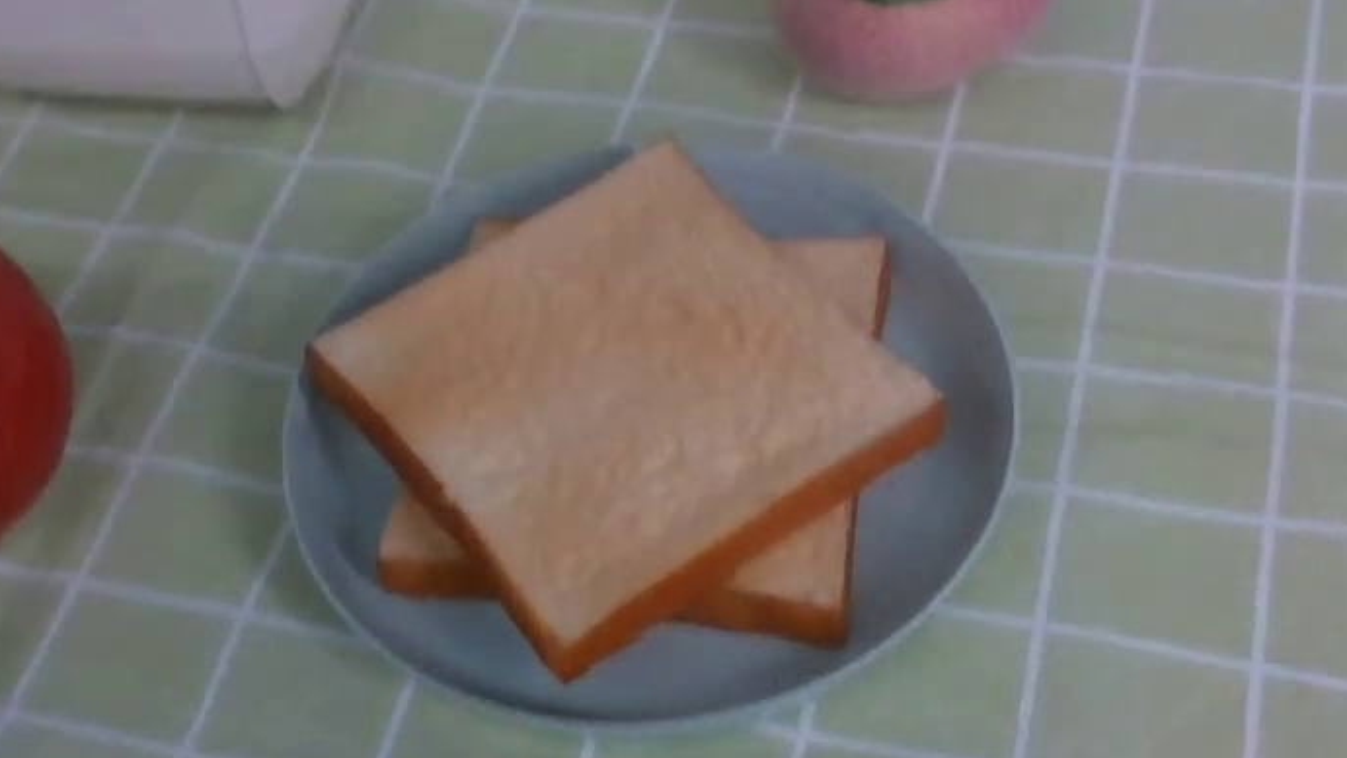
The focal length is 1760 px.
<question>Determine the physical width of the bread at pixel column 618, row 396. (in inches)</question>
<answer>roughly 4.4 inches</answer>
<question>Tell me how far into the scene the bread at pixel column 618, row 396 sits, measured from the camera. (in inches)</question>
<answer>roughly 17.0 inches</answer>
